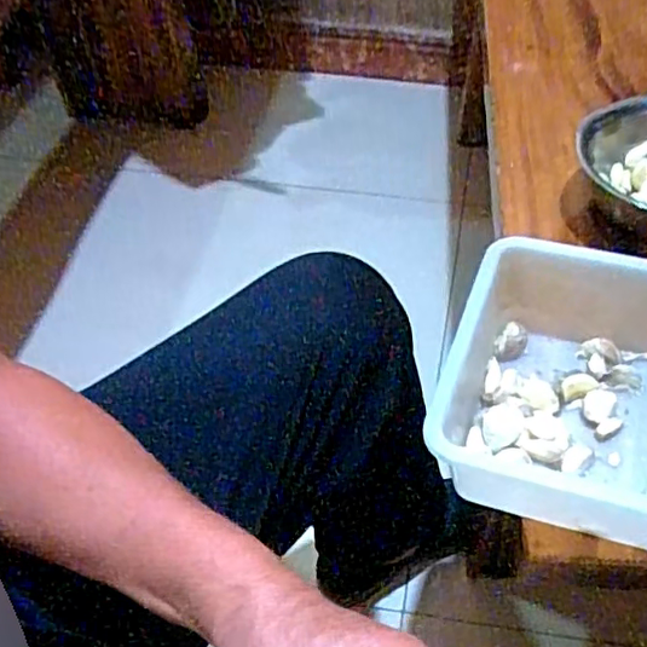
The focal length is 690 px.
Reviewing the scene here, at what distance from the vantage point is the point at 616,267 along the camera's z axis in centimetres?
49.0

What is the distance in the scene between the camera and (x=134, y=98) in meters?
1.58

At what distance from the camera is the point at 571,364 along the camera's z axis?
20.14 inches

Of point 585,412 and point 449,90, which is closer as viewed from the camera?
point 585,412

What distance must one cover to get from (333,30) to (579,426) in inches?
54.58

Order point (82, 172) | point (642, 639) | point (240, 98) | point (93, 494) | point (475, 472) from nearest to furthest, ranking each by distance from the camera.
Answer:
point (93, 494), point (475, 472), point (642, 639), point (82, 172), point (240, 98)

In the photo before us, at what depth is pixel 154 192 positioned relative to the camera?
1386 mm

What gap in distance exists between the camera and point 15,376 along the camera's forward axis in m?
0.36

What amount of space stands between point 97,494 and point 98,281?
121.4 cm

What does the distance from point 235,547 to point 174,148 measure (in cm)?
149.2

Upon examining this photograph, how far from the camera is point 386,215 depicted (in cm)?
142.1

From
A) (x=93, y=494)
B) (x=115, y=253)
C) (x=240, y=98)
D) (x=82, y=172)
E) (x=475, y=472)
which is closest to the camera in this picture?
(x=93, y=494)

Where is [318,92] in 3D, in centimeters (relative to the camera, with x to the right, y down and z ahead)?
(-0.2, -48.0, 160.8)

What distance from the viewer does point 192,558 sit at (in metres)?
0.28

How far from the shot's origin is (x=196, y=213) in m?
1.41

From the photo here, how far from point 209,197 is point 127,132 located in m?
0.36

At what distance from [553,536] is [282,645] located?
25.0 cm

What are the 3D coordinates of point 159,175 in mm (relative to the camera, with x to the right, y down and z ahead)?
(-295, -257, 1374)

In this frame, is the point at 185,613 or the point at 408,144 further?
the point at 408,144

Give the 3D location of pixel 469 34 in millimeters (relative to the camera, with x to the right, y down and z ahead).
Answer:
(317, -595, 1570)

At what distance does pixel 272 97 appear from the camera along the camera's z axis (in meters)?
1.63

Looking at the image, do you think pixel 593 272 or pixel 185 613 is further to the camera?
pixel 593 272
